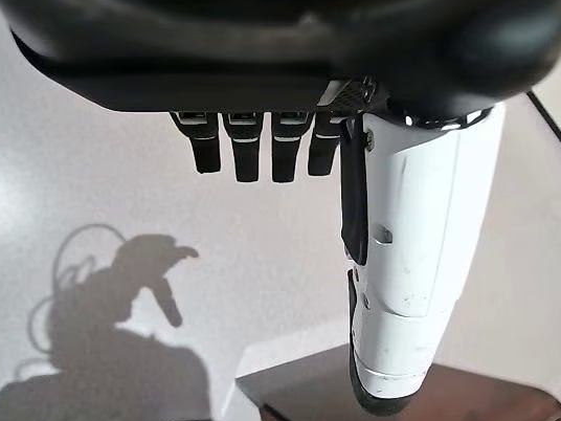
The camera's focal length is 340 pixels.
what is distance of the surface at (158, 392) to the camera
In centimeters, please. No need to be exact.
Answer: approximately 53cm
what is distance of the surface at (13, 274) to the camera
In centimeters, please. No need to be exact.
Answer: approximately 49cm
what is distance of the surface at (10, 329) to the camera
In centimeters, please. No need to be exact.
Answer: approximately 47cm
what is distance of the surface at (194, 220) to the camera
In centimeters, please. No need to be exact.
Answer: approximately 64cm
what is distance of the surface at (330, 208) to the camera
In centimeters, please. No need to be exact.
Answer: approximately 79cm
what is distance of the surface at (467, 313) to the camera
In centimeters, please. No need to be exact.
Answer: approximately 90cm
